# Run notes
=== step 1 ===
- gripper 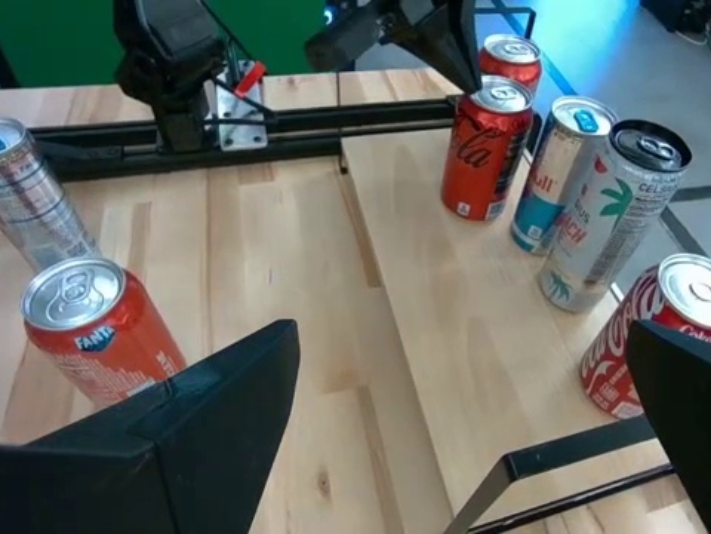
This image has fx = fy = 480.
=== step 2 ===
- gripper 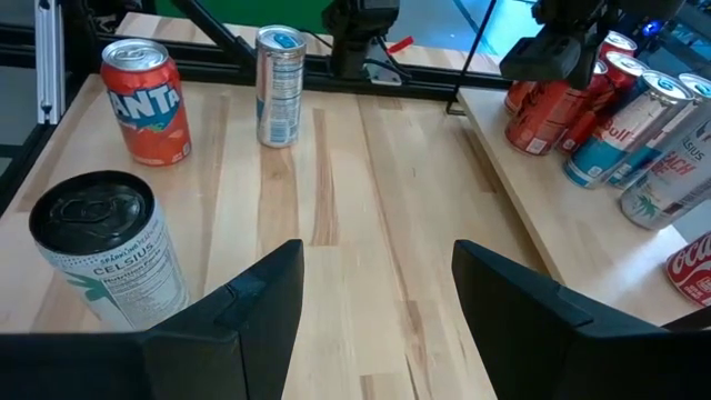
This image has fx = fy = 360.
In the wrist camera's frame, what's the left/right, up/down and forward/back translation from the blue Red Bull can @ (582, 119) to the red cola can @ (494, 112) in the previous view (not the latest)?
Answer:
6.4 cm left, then 1.0 cm up, then 1.6 cm forward
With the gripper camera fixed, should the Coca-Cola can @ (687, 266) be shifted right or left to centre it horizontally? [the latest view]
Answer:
left
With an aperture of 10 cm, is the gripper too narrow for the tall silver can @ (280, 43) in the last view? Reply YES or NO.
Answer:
NO
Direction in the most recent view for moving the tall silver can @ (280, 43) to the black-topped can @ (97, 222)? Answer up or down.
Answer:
down
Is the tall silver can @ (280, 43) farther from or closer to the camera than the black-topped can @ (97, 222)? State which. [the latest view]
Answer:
farther
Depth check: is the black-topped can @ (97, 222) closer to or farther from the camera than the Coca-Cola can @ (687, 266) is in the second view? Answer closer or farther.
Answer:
closer
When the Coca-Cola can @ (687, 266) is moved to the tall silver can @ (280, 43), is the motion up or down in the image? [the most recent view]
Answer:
up
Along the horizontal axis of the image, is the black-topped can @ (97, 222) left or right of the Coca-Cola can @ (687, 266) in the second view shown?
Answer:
left
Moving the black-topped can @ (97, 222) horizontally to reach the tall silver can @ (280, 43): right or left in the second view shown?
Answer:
right
